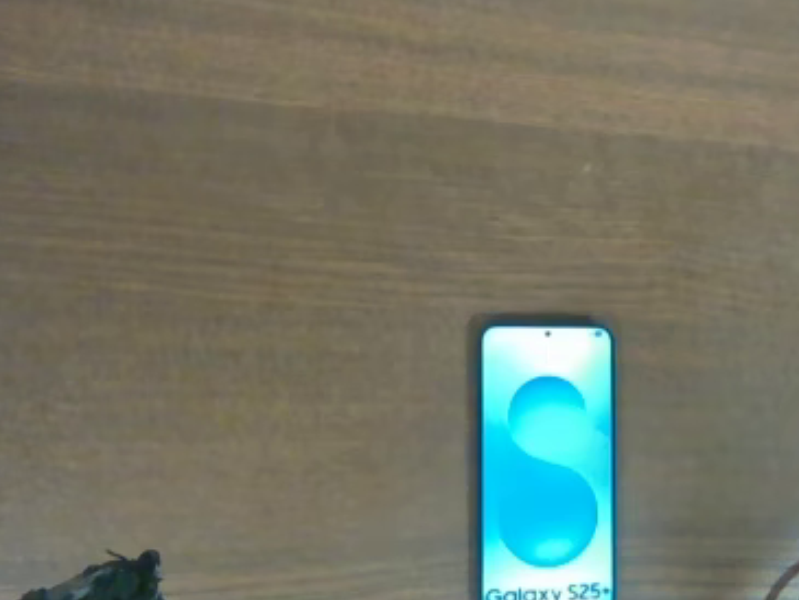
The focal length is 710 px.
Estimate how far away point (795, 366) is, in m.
0.431
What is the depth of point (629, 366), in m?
0.409
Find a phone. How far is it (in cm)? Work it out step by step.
Position in the image: (546, 362)
Opposite edges: (480, 471), (614, 471)
Size in the image = 614 − 480 = 134 px
Physical size ≈ 7.4 cm
Depth = focal length × physical size ÷ size in the image = 710 × 7.4 ÷ 134 = 39.2 cm
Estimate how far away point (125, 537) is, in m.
0.349
